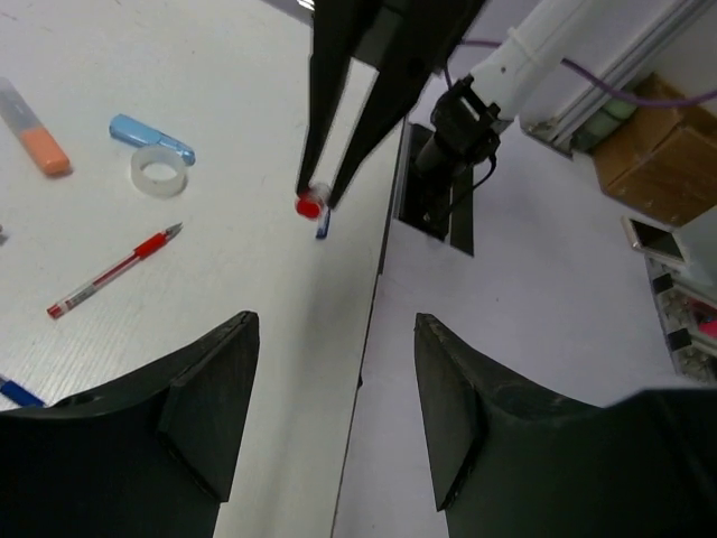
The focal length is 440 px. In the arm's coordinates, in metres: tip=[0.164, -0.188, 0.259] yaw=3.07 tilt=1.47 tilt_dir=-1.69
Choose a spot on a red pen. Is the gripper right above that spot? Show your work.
Red pen: pixel (158, 240)
Where the gripper would land: (216, 455)
Offset right in the picture ≈ -0.084 m
Offset up in the picture ≈ 0.179 m
Picture right, in the arm's axes = (cos(yaw), sin(yaw)) = (cos(3.07), sin(3.07)) = (-0.997, 0.072)
Picture up, in the arm's axes = (-sin(yaw), cos(yaw)) = (-0.072, -0.997)
Move = offset right × picture right + offset up × picture up = -0.084 × (-0.997, 0.072) + 0.179 × (-0.072, -0.997) = (0.071, -0.185) m
Goal = tip + move = (0.164, -0.188) + (0.071, -0.185) = (0.235, -0.373) m
Length of the move = √(0.071² + (-0.185)²) = 0.198 m
Lined up (within 0.02 m)? 0.198 ≥ 0.02, so no
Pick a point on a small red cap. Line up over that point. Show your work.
Small red cap: pixel (309, 207)
Where the gripper would land: (216, 455)
Offset right in the picture ≈ -0.006 m (as if seen from straight overhead; perspective puts the point's pixel right of the landing spot)
Offset up in the picture ≈ 0.066 m
Picture right, in the arm's axes = (cos(yaw), sin(yaw)) = (cos(3.07), sin(3.07)) = (-0.997, 0.072)
Picture up, in the arm's axes = (-sin(yaw), cos(yaw)) = (-0.072, -0.997)
Move = offset right × picture right + offset up × picture up = -0.006 × (-0.997, 0.072) + 0.066 × (-0.072, -0.997) = (0.001, -0.066) m
Goal = tip + move = (0.164, -0.188) + (0.001, -0.066) = (0.165, -0.254) m
Length of the move = √(0.001² + (-0.066)²) = 0.066 m
Lined up to begin with (within 0.02 m)? 0.066 ≥ 0.02, so no
